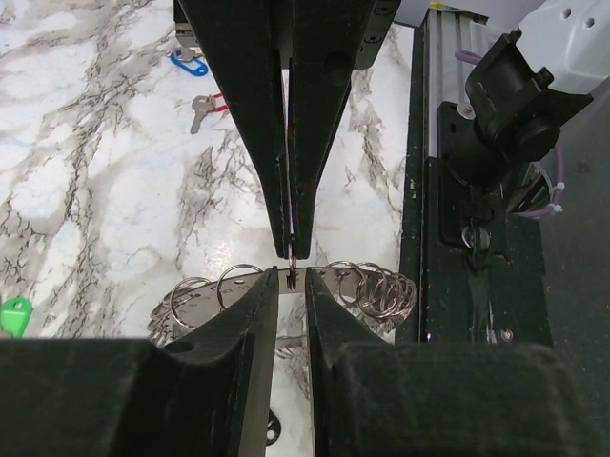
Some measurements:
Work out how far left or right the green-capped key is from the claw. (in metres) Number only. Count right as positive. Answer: -0.217
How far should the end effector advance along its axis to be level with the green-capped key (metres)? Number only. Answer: 0.055
